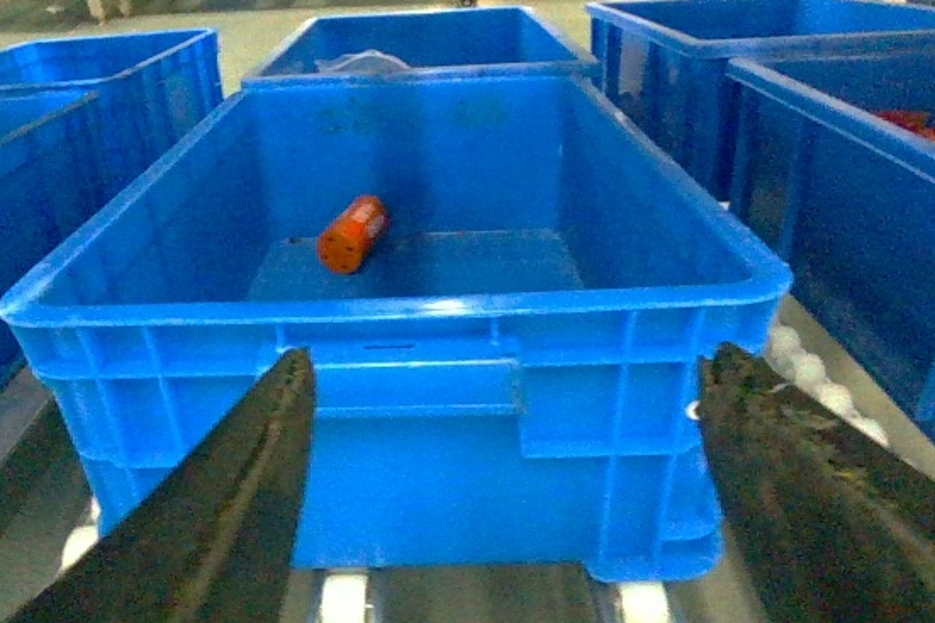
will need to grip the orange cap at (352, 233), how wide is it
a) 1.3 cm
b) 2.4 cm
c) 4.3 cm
c

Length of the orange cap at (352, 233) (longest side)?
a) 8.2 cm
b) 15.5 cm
a

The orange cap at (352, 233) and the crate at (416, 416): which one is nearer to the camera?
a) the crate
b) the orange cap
a

